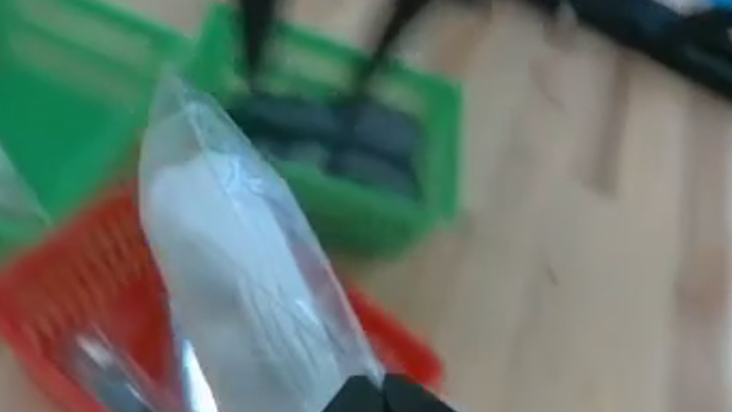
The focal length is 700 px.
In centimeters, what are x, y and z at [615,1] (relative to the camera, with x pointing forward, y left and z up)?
(21.7, -7.3, 6.0)

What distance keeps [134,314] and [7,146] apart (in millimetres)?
118

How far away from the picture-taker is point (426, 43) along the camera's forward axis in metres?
0.543

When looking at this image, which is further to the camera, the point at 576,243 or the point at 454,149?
the point at 576,243

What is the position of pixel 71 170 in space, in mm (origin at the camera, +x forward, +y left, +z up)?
(351, 151, 18)

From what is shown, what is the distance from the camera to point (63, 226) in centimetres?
26.4

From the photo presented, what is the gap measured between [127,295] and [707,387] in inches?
13.06

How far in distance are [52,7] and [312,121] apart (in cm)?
14.7

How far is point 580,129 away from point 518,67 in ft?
0.233

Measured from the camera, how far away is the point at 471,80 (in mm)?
532

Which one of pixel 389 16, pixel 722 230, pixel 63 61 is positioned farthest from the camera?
pixel 722 230

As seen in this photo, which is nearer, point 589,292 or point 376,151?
point 376,151

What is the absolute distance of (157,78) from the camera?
1.232 feet

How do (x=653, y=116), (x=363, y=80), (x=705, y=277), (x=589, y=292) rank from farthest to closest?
(x=653, y=116) > (x=705, y=277) > (x=589, y=292) > (x=363, y=80)

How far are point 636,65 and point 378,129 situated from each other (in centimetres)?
34.6

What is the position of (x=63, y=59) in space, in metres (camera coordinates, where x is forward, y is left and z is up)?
(0.379, 0.166, 0.080)

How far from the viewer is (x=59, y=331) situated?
28.6cm

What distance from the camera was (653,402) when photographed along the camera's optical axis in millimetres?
388

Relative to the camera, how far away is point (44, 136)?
1.184 feet

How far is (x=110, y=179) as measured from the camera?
0.308 meters

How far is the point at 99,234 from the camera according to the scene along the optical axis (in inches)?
11.06

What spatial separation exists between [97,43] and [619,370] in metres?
0.339
